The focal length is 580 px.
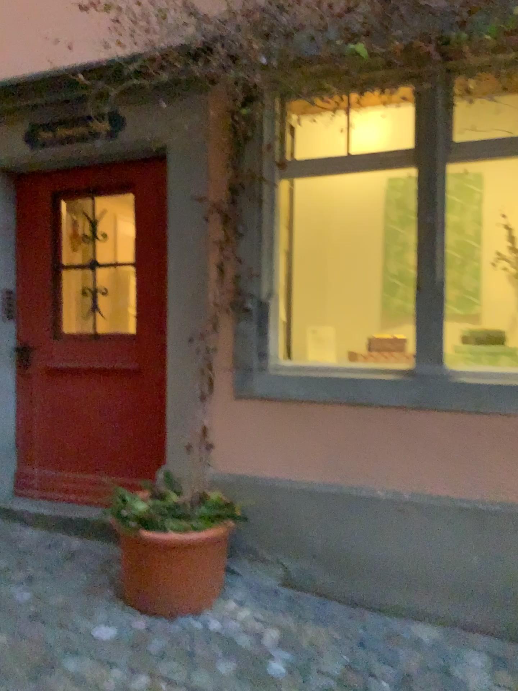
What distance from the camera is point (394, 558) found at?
2.46m

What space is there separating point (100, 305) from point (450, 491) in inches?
124

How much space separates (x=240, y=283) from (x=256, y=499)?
1007mm

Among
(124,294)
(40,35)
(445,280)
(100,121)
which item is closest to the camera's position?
(445,280)

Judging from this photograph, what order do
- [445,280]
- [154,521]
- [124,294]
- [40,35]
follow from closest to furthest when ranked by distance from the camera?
[154,521], [445,280], [40,35], [124,294]

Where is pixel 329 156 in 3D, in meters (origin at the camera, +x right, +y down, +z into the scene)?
(0.37, -0.93, 2.97)

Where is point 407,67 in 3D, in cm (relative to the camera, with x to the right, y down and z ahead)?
(63, -115, 245)

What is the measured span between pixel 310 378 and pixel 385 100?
1736mm

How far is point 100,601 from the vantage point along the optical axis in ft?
7.82

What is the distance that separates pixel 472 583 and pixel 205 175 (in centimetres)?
213

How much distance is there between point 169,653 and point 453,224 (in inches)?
94.8

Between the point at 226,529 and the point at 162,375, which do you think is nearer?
the point at 226,529

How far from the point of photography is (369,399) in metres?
2.52

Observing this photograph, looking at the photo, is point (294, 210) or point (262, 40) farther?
point (294, 210)

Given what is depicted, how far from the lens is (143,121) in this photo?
2895 mm

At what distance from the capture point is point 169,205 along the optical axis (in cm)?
294

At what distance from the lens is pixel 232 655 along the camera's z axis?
208cm

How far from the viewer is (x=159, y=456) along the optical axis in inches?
122

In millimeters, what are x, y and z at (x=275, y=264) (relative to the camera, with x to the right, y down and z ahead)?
(86, -366, 2881)

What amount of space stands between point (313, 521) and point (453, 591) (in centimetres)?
63

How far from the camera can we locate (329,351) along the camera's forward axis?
3.33 metres

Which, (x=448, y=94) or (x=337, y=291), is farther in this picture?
(x=337, y=291)

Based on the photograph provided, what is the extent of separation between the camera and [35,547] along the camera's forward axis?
113 inches
